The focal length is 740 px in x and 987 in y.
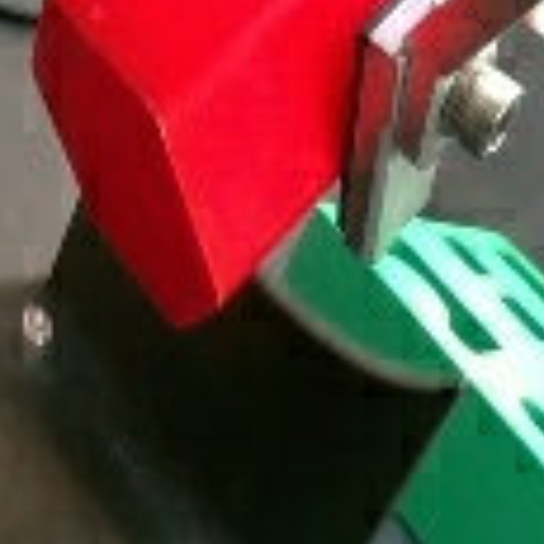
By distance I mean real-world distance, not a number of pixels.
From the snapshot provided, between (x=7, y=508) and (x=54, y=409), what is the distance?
0.03 meters

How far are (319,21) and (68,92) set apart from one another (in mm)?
41

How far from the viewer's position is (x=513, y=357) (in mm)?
314

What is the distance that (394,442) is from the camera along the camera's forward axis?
0.603 feet

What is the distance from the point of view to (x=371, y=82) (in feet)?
0.36

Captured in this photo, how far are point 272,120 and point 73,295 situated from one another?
140 mm

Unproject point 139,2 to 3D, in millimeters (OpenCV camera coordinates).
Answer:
(-20, -31, 110)

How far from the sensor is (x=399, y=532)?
0.28m

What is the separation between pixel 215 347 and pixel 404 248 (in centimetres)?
15.5

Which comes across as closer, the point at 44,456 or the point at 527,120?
the point at 44,456

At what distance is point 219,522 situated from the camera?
0.21 metres

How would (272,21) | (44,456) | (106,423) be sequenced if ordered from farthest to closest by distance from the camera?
(106,423)
(44,456)
(272,21)

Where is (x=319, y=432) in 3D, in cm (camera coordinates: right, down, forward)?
(1.2, 3.1, 19.4)

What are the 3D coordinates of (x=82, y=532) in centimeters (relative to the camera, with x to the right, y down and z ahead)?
(-4.6, 4.7, 17.6)

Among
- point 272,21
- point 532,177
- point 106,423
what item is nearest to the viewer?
point 272,21

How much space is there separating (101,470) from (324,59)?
11.5cm

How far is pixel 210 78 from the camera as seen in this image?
0.339ft

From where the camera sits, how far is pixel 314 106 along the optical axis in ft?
0.39

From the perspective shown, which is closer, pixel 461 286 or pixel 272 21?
pixel 272 21

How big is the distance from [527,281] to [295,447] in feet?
0.97

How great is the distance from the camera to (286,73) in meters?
0.11

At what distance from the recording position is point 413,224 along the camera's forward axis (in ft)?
1.23
